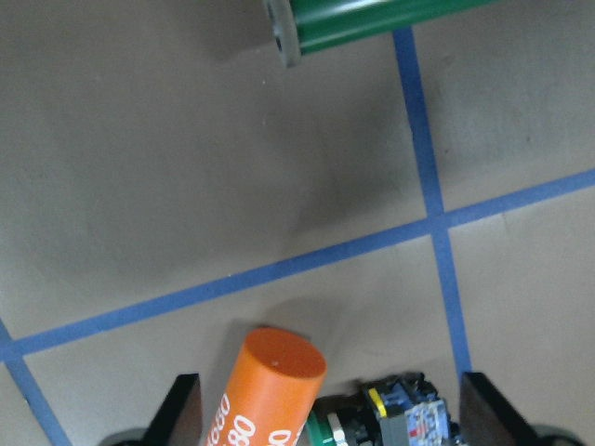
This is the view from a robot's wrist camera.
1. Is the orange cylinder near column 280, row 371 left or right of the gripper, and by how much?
About 0.022 metres left, I think.
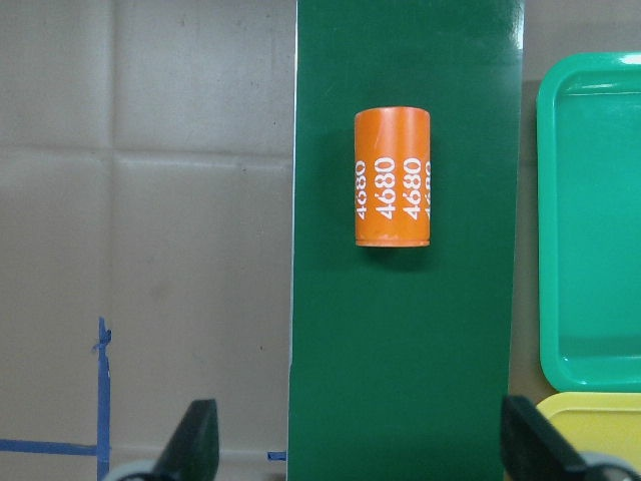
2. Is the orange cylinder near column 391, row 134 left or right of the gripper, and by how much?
About 0.027 metres right, I think.
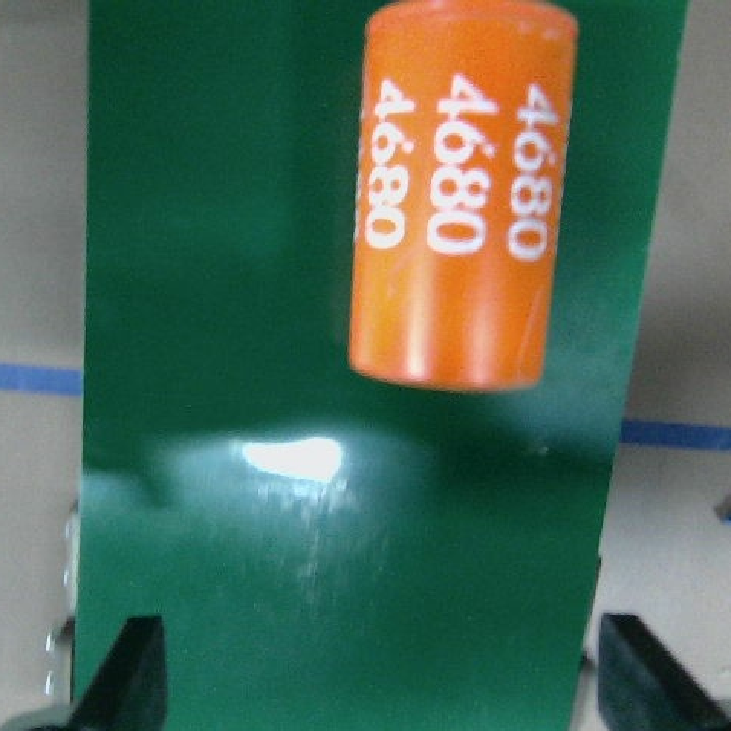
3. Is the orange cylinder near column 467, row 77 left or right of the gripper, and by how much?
About 0.015 metres right, I think.
